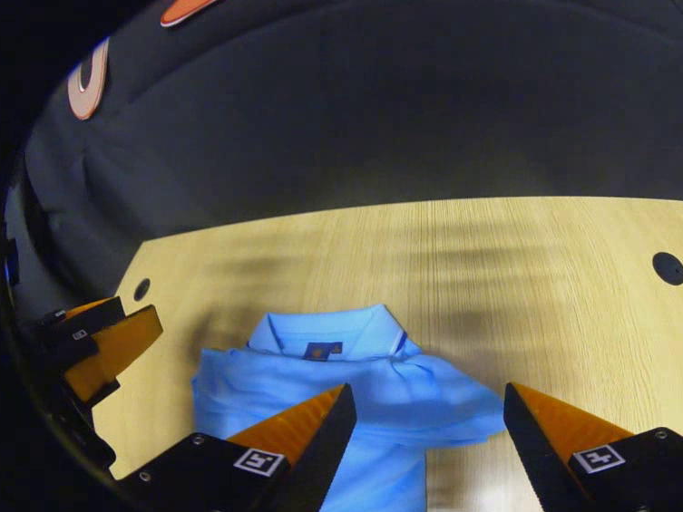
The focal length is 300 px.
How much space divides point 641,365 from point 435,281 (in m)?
0.245

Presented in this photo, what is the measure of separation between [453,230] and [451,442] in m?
0.271

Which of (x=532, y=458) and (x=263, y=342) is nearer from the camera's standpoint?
(x=532, y=458)

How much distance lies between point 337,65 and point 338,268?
258 millimetres

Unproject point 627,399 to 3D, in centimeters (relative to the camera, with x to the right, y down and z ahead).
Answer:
(23.6, 14.6, 12.9)

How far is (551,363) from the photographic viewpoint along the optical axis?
18.9cm

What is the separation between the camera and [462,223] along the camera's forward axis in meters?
0.343

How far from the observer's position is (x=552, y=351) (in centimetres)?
19.6

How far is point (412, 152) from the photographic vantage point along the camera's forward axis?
0.315 m

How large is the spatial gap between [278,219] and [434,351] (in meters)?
0.342

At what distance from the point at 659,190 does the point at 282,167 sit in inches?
22.10

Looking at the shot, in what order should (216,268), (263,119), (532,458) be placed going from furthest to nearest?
(216,268), (263,119), (532,458)

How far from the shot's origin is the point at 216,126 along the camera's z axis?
0.293 m

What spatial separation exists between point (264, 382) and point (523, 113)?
413 mm

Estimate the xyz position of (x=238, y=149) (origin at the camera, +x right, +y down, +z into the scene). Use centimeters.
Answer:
(-13.8, -14.8, 32.9)

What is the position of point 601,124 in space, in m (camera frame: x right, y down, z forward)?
(0.275, -0.182, 0.197)

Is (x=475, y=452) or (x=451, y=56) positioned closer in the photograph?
(x=475, y=452)

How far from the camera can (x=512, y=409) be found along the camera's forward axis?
0.355 feet

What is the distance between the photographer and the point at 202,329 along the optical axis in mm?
368

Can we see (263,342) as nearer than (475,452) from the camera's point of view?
No

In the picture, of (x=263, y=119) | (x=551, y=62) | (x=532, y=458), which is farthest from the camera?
(x=263, y=119)

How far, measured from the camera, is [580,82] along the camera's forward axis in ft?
0.549

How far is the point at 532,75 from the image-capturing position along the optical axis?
0.184 metres
